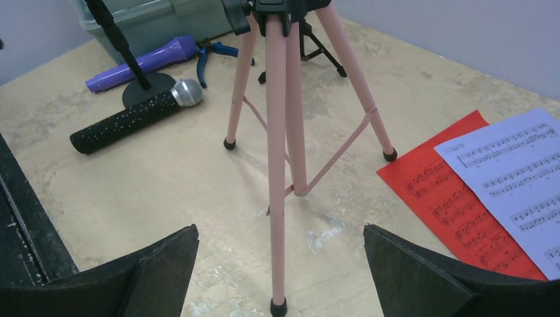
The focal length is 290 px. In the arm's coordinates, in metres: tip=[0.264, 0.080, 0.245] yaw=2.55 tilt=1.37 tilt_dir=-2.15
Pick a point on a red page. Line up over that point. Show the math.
Red page: at (420, 177)
Going straight down, the gripper lands at: (300, 310)
Offset right in the picture ≈ 0.184 m
Offset up in the picture ≈ 0.168 m
Picture right, in the arm's axes = (cos(yaw), sin(yaw)) = (cos(2.55), sin(2.55)) = (-0.830, 0.558)
Picture up, in the arm's axes = (-sin(yaw), cos(yaw)) = (-0.558, -0.830)
Move = offset right * picture right + offset up * picture up = 0.184 * (-0.830, 0.558) + 0.168 * (-0.558, -0.830) = (-0.246, -0.037) m
New position = tip + move = (0.264, 0.080) + (-0.246, -0.037) = (0.018, 0.043) m
Distance to move = sqrt((-0.246)^2 + (-0.037)^2) = 0.249 m
Lined up to begin with (within 0.02 m)? 0.249 >= 0.02, so no
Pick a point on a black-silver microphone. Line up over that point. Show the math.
Black-silver microphone: at (154, 109)
Going straight down, the gripper lands at: (300, 310)
Offset right in the picture ≈ -0.241 m
Offset up in the picture ≈ 0.320 m
Picture right, in the arm's axes = (cos(yaw), sin(yaw)) = (cos(2.55), sin(2.55)) = (-0.830, 0.558)
Picture up, in the arm's axes = (-sin(yaw), cos(yaw)) = (-0.558, -0.830)
Move = offset right * picture right + offset up * picture up = -0.241 * (-0.830, 0.558) + 0.320 * (-0.558, -0.830) = (0.021, -0.400) m
New position = tip + move = (0.264, 0.080) + (0.021, -0.400) = (0.285, -0.320) m
Distance to move = sqrt(0.021^2 + (-0.400)^2) = 0.401 m
Lined up to begin with (within 0.02 m)? 0.401 >= 0.02, so no
